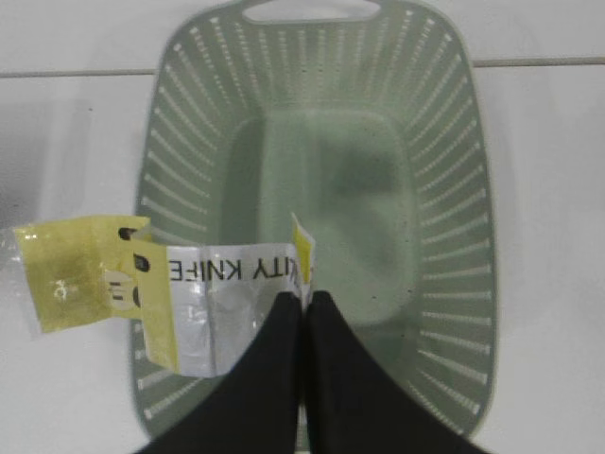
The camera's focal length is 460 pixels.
<question>So how much further back is the surface at (8,171) than the surface at (482,384), then?
A. 195 millimeters
B. 127 millimeters
C. 298 millimeters
D. 455 millimeters</question>
<answer>B.</answer>
<question>What is the Euclidean distance between the surface at (8,171) and the surface at (441,148)?
A. 280 millimeters
B. 503 millimeters</question>
<answer>A.</answer>
<question>The surface at (325,337) vs the surface at (555,365): is the first one nearer the camera?
A. No
B. Yes</question>
<answer>B.</answer>
<question>How distant is the surface at (243,377) from the surface at (325,337)?</question>
<answer>20 millimeters</answer>
<question>Straight-line distance, the surface at (482,384) to the surface at (555,365)?
A. 24 millimeters
B. 111 millimeters
C. 241 millimeters
D. 51 millimeters</question>
<answer>B.</answer>
<question>Estimate the camera's range to the surface at (225,125).
A. 652 millimeters
B. 298 millimeters</question>
<answer>B.</answer>
